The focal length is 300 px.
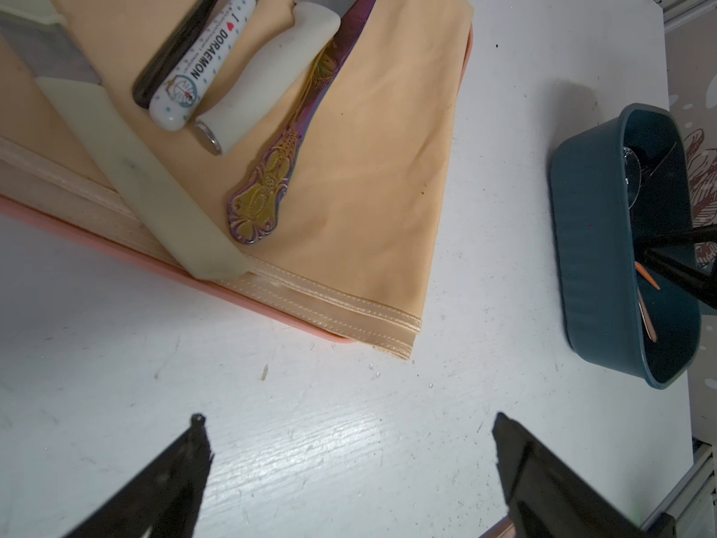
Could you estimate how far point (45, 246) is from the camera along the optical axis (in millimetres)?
123

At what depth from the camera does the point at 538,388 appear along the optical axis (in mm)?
297

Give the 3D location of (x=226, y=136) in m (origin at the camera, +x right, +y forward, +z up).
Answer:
(-0.062, 0.139, 0.058)

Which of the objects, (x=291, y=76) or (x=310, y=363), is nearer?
(x=291, y=76)

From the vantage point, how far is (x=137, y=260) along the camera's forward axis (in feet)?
0.43

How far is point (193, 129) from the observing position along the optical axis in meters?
0.14

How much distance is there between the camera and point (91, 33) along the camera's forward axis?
0.13 meters

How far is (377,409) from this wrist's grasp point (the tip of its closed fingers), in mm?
115

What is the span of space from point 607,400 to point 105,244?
0.50 m

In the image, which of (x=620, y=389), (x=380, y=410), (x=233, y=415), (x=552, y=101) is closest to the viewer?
(x=233, y=415)

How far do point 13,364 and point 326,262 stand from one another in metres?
0.14

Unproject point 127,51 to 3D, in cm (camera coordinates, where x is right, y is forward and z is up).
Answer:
(-10.6, 13.4, 9.3)

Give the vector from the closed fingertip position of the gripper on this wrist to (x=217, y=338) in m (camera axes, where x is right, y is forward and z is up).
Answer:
(-0.072, 0.060, 0.015)

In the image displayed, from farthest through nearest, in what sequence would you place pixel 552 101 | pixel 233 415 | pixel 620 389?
pixel 620 389
pixel 552 101
pixel 233 415

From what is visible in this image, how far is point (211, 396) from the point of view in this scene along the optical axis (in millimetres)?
154

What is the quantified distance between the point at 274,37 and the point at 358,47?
57mm

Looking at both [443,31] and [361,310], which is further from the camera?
[443,31]

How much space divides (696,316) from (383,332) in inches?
14.86

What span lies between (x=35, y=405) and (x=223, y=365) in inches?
2.83

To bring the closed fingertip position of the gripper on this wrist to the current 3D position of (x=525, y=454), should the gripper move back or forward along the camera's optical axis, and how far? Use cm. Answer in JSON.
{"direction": "back", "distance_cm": 1.8}

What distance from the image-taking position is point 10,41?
113 mm

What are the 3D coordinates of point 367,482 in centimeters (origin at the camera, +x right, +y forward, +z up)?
(0.5, 19.9, -13.0)

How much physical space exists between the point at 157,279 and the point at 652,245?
15.92 inches

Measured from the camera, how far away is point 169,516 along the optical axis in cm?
8.1

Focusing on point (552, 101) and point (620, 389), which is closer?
point (552, 101)

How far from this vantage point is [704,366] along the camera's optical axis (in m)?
0.54

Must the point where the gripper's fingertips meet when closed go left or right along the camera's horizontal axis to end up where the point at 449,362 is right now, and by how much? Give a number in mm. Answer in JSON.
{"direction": "right", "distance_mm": 72}
